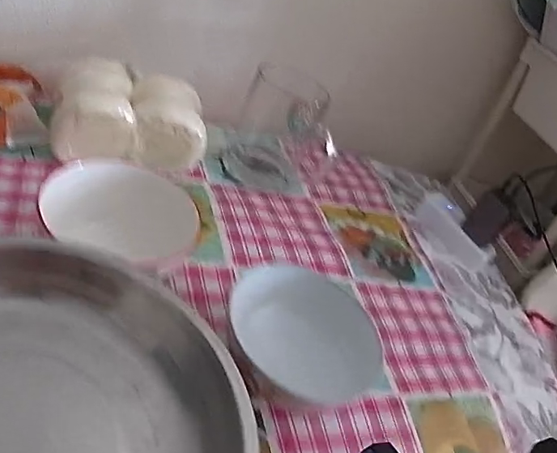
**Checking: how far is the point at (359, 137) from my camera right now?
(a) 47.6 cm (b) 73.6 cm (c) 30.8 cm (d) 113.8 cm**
(b) 73.6 cm

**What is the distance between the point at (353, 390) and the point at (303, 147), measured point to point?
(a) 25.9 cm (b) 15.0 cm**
(a) 25.9 cm

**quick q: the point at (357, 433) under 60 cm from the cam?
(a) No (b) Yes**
(b) Yes

